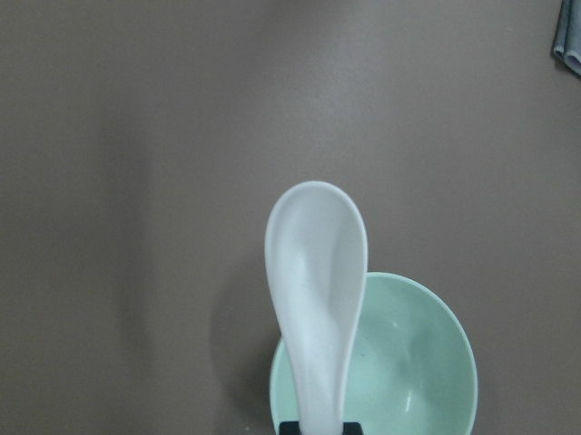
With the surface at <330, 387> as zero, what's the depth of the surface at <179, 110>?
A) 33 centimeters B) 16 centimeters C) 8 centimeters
B
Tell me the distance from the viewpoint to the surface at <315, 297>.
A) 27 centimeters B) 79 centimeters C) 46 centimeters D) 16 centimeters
D
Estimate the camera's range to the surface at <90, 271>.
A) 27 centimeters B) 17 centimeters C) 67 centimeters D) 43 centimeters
A
